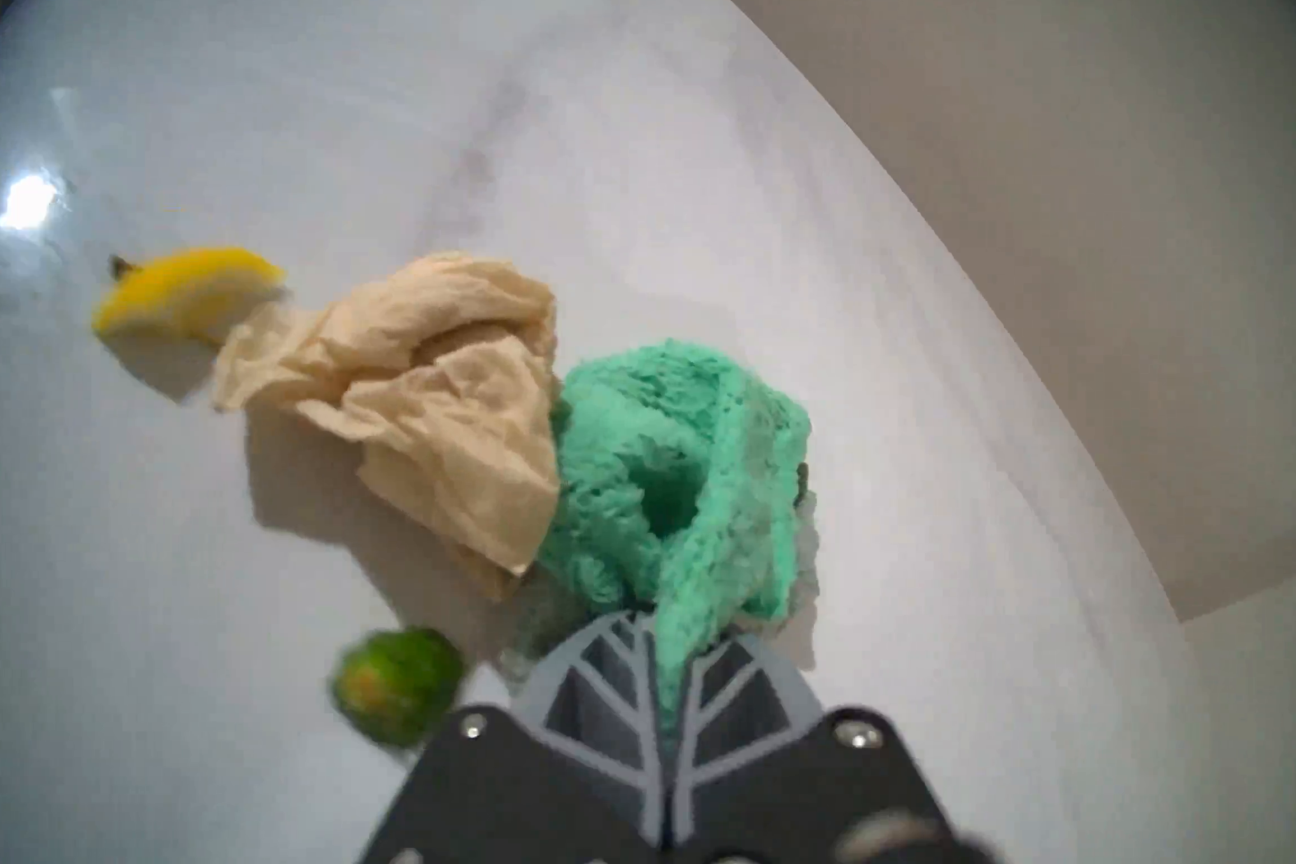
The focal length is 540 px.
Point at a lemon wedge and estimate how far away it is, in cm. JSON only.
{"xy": [184, 290], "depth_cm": 8.5}
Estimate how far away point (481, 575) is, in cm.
10.4
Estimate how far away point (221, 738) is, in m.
0.071
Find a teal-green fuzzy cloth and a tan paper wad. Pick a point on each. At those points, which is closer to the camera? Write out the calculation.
Teal-green fuzzy cloth: at (663, 473), depth ≈ 10.7 cm
Tan paper wad: at (416, 397), depth ≈ 8.6 cm
Depths: 8.6 < 10.7
Answer: tan paper wad
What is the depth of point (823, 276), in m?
0.300
